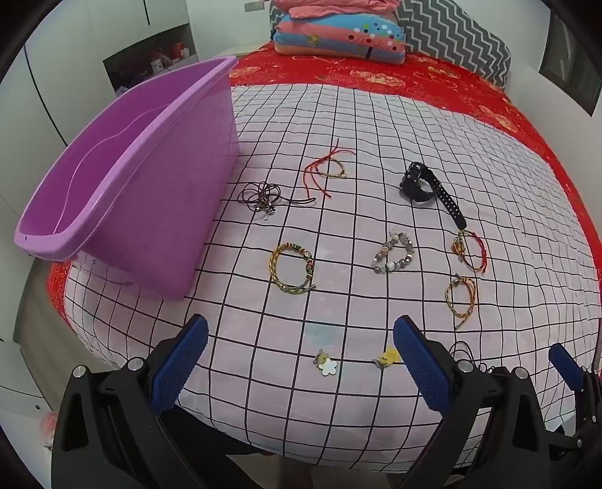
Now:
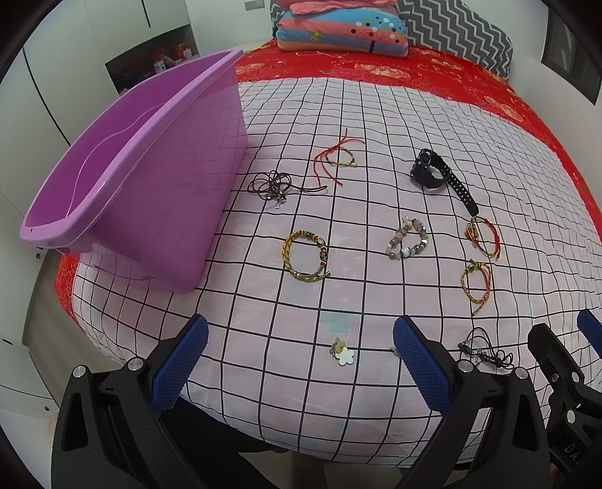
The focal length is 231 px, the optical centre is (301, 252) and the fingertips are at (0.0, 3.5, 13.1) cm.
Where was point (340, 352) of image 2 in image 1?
[323, 363]
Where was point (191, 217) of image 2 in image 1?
[181, 228]
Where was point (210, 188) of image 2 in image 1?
[201, 196]
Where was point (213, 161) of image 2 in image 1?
[204, 169]
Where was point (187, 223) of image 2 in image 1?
[177, 234]
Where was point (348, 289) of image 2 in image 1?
[333, 301]
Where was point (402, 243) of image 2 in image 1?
[388, 257]
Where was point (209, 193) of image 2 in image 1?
[199, 201]
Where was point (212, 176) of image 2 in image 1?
[203, 184]
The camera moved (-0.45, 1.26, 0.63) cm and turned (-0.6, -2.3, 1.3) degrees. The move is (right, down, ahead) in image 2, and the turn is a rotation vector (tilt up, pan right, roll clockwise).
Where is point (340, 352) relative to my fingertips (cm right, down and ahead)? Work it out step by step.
Match in image 1: (323, 363)
Lens distortion: small
Corrected for the turn = (323, 363) rotated by (0.6, 2.3, -1.3) degrees = (335, 360)
Disparity in y = 360 - 352 = 8 px, too small to triangulate
Depth ≈ 21.9 cm
Right of the camera ≈ 4.0 cm
Down from the camera ≈ 10.3 cm
From the fingertips = (right, down, depth) - fingertips = (4.0, 10.3, 21.9) - (0.0, 3.5, 13.1) = (4.0, 6.8, 8.8) cm
Would the fingertips close on that exact spot? no
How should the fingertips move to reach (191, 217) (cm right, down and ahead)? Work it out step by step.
Match in image 1: (181, 228)
Lens distortion: too large to triangulate
Depth ≈ 22.9 cm
Right of the camera ≈ -11.9 cm
Down from the camera ≈ -3.8 cm
From the fingertips = (right, down, depth) - fingertips = (-11.9, -3.8, 22.9) - (0.0, 3.5, 13.1) = (-11.9, -7.3, 9.8) cm
Would the fingertips close on that exact spot? no
